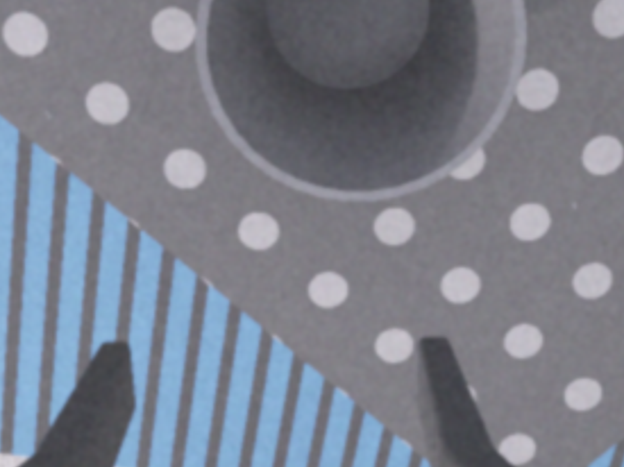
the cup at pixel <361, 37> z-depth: 0.297 metres
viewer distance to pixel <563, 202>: 0.327 metres
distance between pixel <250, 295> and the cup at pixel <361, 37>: 0.114 metres
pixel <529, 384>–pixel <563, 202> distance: 0.083 metres
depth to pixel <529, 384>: 0.360 metres
